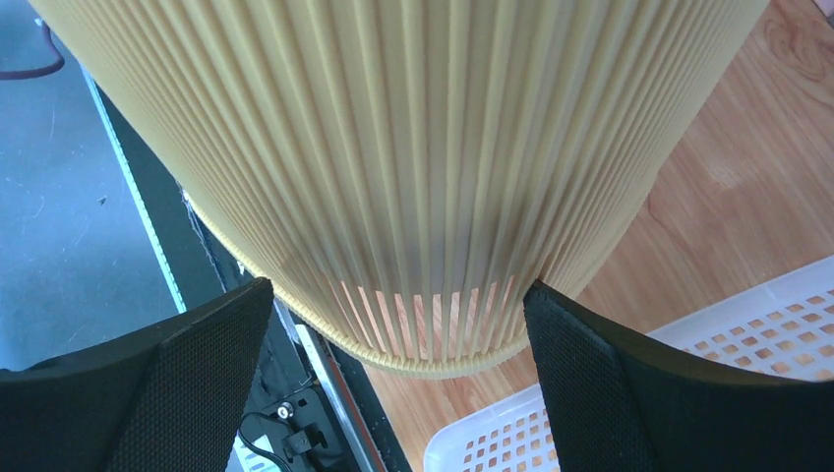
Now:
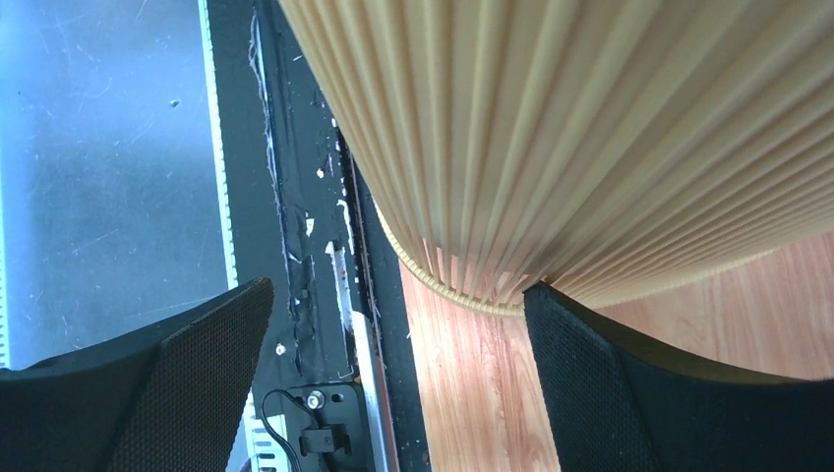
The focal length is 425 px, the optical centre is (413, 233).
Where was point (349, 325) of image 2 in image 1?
[297, 339]
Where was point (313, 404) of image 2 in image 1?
[284, 414]
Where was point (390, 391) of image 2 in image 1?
[349, 384]
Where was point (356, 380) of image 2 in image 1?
[315, 382]
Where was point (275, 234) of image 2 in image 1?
[215, 282]
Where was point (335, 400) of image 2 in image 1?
[302, 405]
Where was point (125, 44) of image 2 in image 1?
[46, 164]
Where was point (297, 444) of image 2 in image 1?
[283, 454]
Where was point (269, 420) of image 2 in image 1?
[255, 443]
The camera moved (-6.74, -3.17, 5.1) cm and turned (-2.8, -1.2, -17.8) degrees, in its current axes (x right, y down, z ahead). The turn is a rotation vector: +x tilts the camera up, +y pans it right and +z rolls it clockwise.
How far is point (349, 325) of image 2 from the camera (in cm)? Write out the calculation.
Same point in image 1: (297, 339)
Lens distortion: small
Corrected for the turn = (297, 339) rotated by (2.8, 1.2, 17.8) degrees = (284, 279)
Disparity in x = 284 − 349 = -65 px
Pixels from centre = 284 − 413 = -129 px
Depth = (focal length × move right − pixels from centre × move ahead) ÷ disparity = (425 × (-6.74) − (-129) × 5.1) ÷ (-65) = (-2864.5 − (-657.9)) ÷ (-65) = -2206.6 ÷ (-65) = 33.9 cm
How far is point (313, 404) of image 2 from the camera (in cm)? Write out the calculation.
Same point in image 1: (284, 414)
Lens distortion: small
Corrected for the turn = (284, 414) rotated by (2.8, 1.2, 17.8) degrees = (251, 344)
Disparity in x = 251 − 313 = -62 px
Pixels from centre = 251 − 413 = -162 px
Depth = (focal length × move right − pixels from centre × move ahead) ÷ disparity = (425 × (-6.74) − (-162) × 5.1) ÷ (-62) = (-2864.5 − (-826.2)) ÷ (-62) = -2038.3 ÷ (-62) = 32.9 cm
